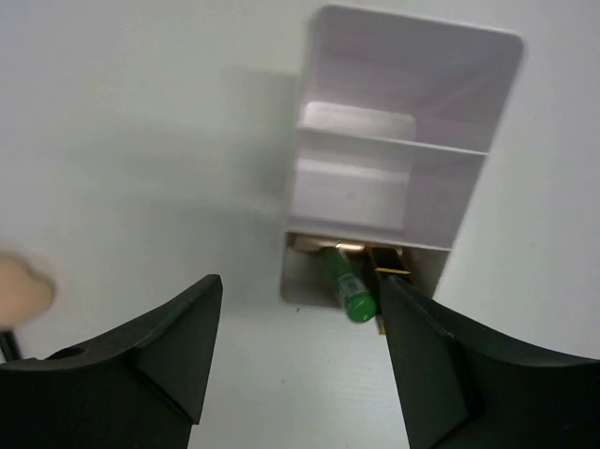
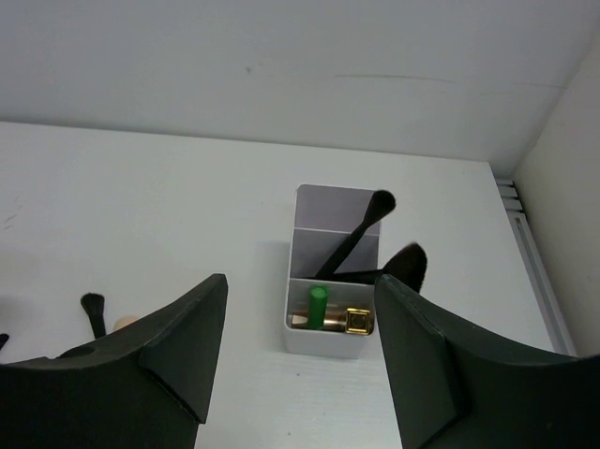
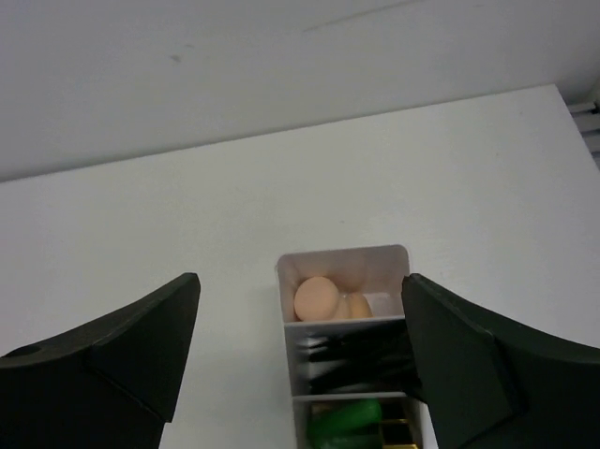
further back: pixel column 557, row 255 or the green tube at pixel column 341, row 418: pixel column 557, row 255
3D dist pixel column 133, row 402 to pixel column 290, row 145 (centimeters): 40
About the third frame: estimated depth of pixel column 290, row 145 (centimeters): 47
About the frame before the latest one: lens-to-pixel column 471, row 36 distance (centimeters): 50
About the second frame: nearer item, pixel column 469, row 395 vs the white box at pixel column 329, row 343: pixel column 469, row 395
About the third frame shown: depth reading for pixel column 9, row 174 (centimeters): 51
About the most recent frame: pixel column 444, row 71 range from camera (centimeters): 41
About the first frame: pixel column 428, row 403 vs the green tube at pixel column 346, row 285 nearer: pixel column 428, row 403
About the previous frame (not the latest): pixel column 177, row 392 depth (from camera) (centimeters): 9
